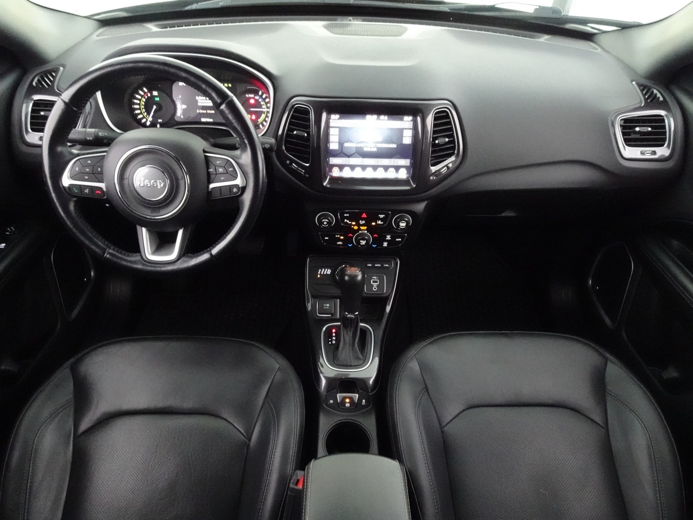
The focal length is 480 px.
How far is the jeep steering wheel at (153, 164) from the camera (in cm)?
83.4
